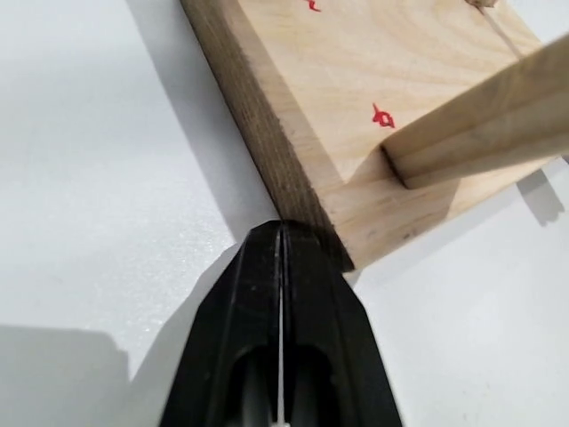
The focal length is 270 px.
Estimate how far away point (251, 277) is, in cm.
6.7
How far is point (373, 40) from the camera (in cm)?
11.8
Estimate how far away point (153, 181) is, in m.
0.089
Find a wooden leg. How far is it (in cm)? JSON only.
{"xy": [510, 120], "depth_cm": 6.3}
